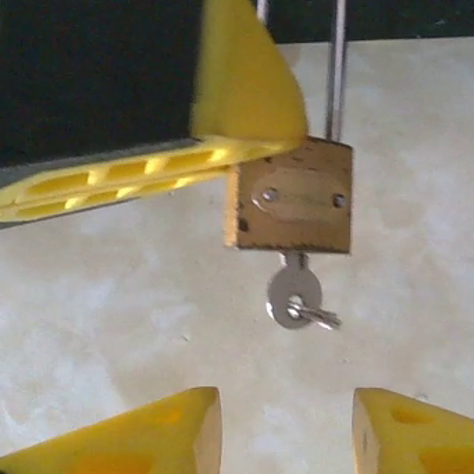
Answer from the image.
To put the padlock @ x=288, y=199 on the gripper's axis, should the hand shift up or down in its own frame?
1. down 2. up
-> 2
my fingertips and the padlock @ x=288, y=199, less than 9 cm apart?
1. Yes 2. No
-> 1
